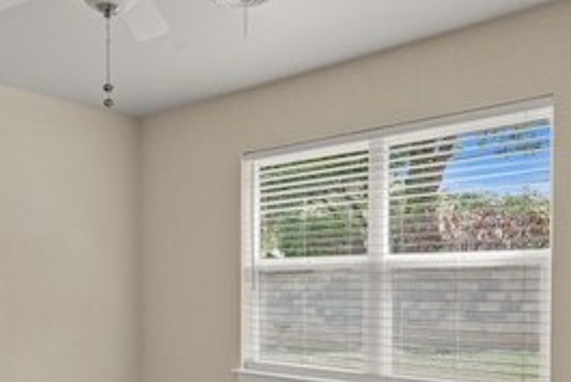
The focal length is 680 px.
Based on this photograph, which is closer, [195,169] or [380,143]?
[380,143]

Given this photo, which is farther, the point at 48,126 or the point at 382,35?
the point at 48,126

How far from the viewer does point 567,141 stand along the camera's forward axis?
3.00m

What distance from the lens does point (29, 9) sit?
2692 mm

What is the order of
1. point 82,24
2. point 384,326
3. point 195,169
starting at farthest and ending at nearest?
point 195,169
point 384,326
point 82,24

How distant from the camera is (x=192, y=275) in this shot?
4.14 metres

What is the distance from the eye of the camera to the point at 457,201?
330 centimetres

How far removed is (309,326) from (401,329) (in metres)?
0.54

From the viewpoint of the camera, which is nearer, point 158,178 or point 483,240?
point 483,240

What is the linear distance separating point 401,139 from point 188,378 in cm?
190

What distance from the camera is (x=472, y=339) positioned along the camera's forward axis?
3169 mm

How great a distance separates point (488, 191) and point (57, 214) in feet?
7.64

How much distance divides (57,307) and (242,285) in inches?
44.0

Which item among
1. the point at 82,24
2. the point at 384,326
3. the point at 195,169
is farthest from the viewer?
the point at 195,169

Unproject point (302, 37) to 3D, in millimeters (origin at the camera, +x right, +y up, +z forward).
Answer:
(54, 678, 3234)

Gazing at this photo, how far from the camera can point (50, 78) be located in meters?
3.59

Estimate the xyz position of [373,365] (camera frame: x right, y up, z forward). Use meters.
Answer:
(0.43, -0.88, 3.45)

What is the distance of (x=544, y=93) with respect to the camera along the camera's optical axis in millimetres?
3072

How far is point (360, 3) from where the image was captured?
290 centimetres

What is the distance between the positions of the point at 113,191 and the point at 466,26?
223 centimetres

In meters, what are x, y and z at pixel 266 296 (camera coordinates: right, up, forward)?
(-0.12, -0.61, 3.90)

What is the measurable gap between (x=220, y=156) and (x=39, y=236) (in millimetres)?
1173

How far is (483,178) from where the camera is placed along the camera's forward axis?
3.25 meters
